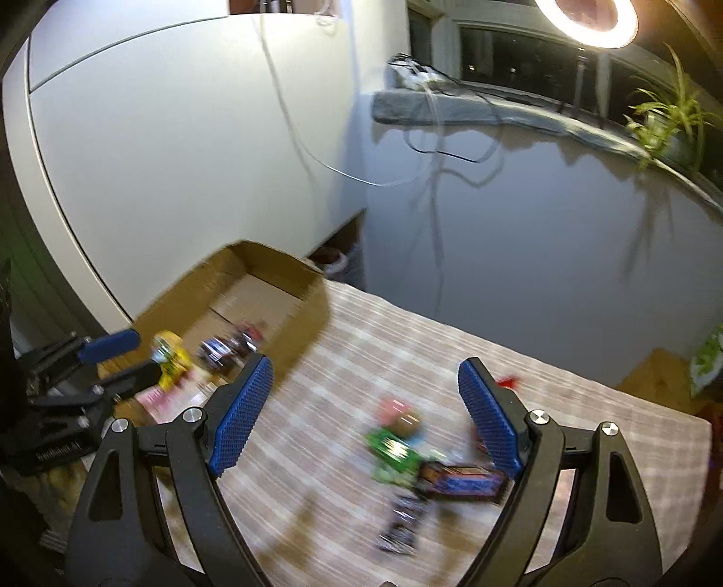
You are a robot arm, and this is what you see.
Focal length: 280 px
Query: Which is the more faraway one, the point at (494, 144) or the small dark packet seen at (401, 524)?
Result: the point at (494, 144)
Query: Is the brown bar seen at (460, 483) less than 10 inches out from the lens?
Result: yes
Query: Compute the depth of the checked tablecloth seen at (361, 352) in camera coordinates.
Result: roughly 11.3 inches
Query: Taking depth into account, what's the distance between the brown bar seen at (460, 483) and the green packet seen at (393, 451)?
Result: roughly 2.4 inches
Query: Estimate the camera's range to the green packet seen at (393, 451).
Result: roughly 7.7 inches
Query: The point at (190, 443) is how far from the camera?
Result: roughly 2.2 inches
